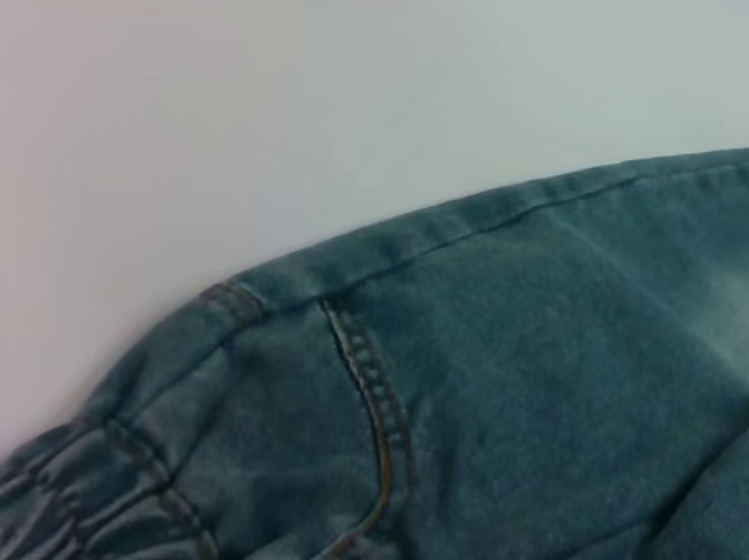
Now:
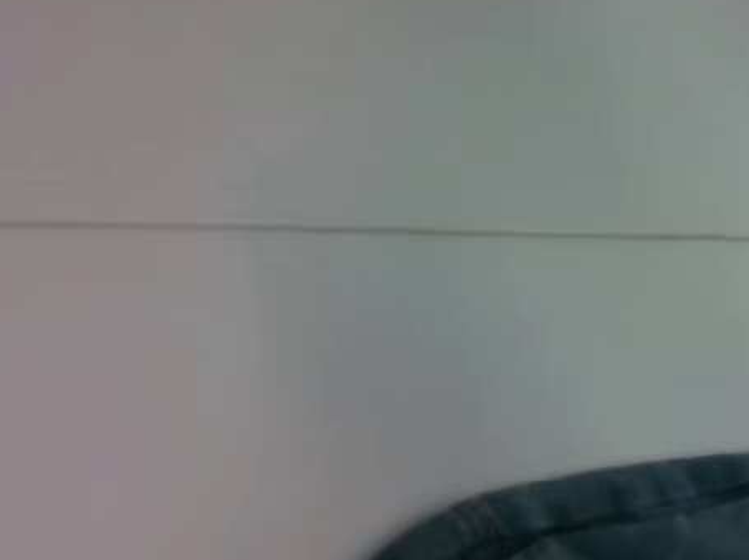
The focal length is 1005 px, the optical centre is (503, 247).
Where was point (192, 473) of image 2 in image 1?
out of view
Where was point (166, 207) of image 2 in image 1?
out of view
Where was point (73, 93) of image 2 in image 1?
out of view
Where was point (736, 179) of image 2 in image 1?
out of view
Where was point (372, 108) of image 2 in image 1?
out of view
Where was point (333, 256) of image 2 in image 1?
out of view
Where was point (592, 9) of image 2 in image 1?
out of view
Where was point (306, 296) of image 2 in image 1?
out of view
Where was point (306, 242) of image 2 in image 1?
out of view
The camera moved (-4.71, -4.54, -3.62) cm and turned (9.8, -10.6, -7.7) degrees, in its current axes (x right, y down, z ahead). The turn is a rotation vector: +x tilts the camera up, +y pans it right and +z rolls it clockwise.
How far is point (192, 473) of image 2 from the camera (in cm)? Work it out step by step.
Same point in image 1: out of view, so can't triangulate
Depth by eye ~ 31.0 cm
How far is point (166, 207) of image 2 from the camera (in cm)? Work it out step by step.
Same point in image 1: out of view, so can't triangulate
Depth by eye ~ 38.6 cm
